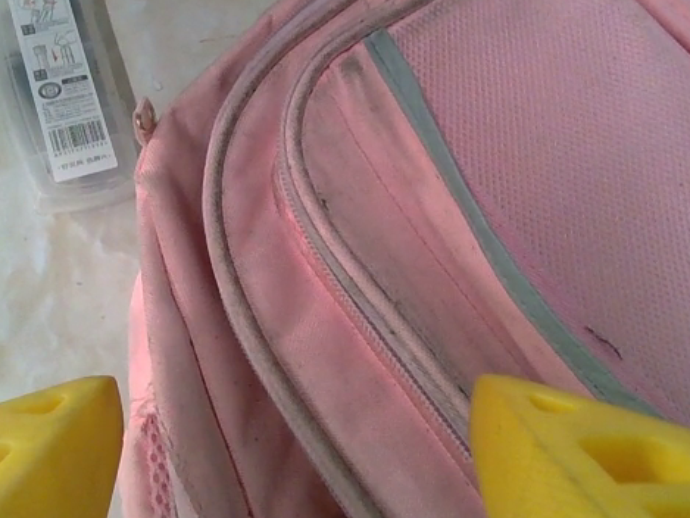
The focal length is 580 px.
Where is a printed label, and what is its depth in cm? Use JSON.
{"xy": [80, 150], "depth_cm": 22.7}
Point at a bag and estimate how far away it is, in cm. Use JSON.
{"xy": [475, 158], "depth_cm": 17.4}
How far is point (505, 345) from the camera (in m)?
0.151
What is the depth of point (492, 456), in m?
0.086
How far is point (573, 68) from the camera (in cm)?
18.7
